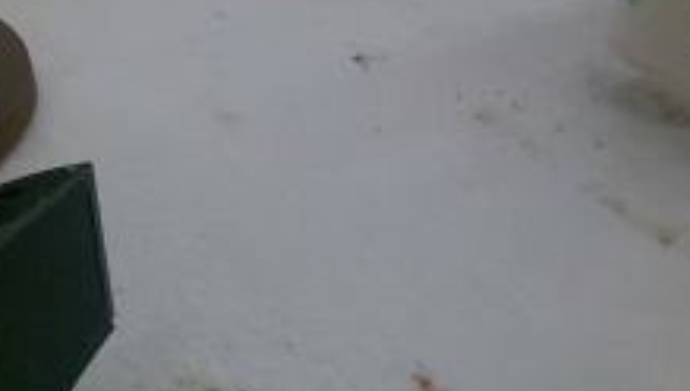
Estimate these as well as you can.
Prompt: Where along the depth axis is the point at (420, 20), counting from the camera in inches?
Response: 10.8

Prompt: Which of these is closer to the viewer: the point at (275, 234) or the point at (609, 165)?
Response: point at (275, 234)

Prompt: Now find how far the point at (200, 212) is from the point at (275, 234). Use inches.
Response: 0.8

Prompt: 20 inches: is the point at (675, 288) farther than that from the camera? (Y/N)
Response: N

